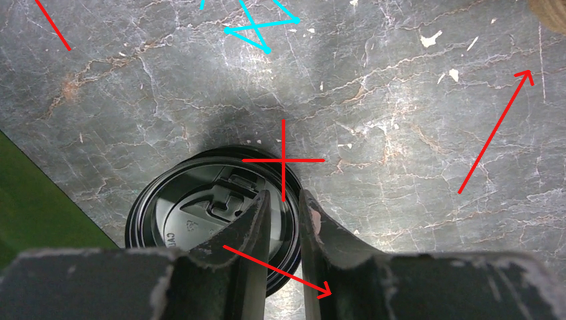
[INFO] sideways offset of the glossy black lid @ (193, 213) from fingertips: 5.6 cm to the left
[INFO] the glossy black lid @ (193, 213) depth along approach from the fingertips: 0.8 cm
